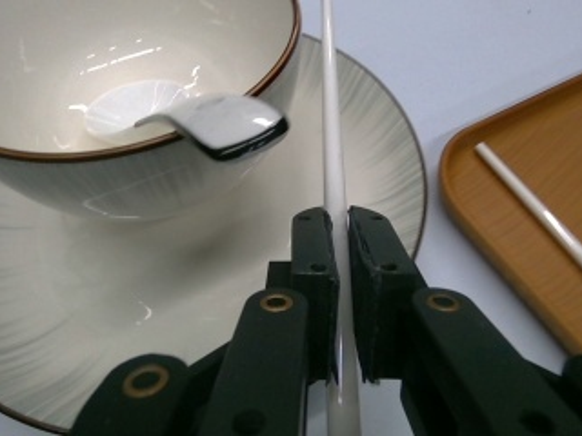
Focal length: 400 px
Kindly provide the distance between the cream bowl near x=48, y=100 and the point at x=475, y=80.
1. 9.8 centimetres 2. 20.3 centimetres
2
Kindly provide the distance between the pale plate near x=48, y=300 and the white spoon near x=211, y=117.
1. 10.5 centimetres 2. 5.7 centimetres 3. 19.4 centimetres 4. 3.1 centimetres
1
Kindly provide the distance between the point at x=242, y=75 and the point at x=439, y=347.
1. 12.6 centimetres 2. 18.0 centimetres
1
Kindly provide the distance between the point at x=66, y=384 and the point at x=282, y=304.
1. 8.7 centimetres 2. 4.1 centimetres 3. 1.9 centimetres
1
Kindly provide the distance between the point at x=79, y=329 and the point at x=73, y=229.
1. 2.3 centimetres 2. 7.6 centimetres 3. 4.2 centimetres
3
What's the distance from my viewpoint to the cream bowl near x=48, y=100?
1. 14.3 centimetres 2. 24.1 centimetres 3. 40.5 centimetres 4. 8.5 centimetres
1
